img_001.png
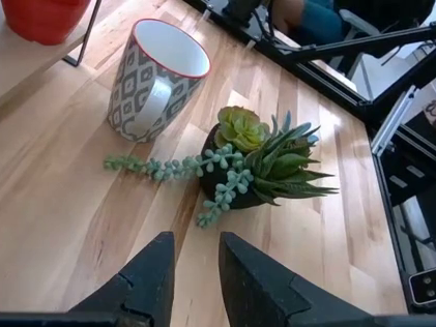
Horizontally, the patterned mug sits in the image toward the left.
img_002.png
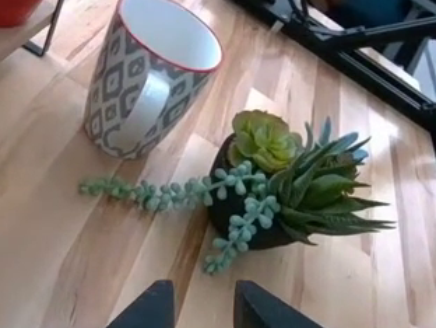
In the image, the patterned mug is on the left.
